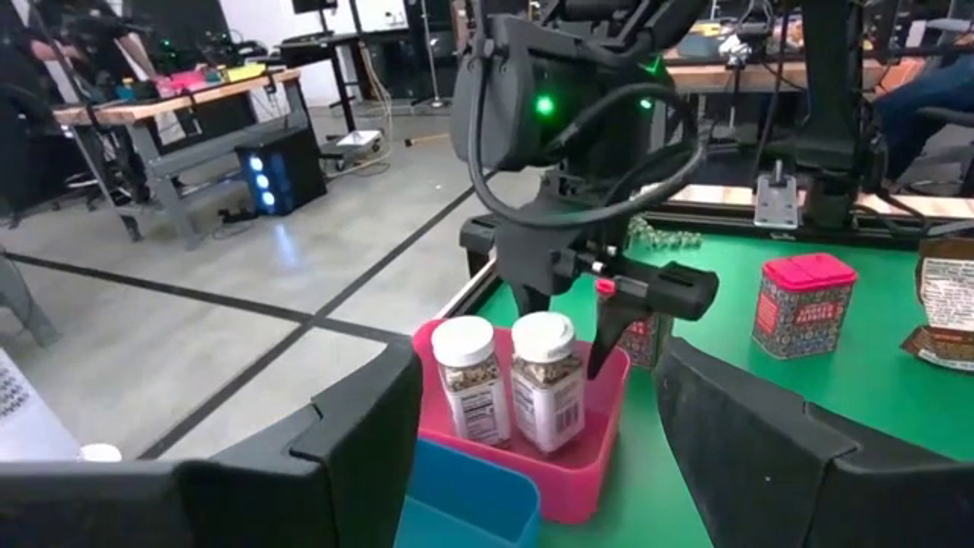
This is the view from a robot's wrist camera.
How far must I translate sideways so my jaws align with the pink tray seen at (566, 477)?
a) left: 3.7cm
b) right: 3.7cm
b
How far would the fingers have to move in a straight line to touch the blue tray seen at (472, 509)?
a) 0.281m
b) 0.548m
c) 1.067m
a
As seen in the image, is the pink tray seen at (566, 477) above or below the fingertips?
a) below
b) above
a
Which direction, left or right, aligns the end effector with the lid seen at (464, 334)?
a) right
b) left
b
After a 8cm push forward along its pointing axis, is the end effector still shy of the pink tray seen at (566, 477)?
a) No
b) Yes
b
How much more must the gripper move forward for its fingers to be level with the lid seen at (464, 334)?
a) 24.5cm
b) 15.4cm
a
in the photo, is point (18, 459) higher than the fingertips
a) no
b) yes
a
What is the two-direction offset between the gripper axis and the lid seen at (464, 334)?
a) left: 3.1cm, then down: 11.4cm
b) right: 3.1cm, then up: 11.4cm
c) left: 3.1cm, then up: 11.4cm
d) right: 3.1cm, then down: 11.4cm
a
